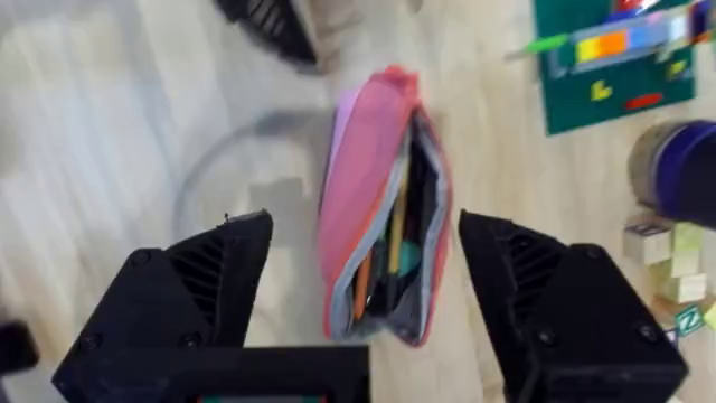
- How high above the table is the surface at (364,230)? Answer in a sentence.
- The surface at (364,230) is 9.5 centimetres above the table.
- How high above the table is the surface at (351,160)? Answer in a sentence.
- Measured up from the table, the surface at (351,160) is at 5.2 centimetres.
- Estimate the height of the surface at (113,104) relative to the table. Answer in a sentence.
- Measured up from the table, the surface at (113,104) is at 0.0 centimetres.
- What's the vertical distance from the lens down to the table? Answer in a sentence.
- The lens's height over the table is 38.2 centimetres.
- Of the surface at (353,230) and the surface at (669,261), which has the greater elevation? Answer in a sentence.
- Of the surface at (353,230) and the surface at (669,261), the surface at (353,230) is higher.
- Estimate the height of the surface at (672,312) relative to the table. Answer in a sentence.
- The surface at (672,312) is 2.2 centimetres above the table.
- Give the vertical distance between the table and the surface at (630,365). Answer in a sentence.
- The surface at (630,365) is 31.5 centimetres above the table.
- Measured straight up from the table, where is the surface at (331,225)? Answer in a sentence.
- Measured up from the table, the surface at (331,225) is at 5.4 centimetres.
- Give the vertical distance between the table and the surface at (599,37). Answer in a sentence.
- Measured up from the table, the surface at (599,37) is at 5.7 centimetres.
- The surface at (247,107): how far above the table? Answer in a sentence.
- Relative to the table, the height of the surface at (247,107) is 0.0 centimetres.
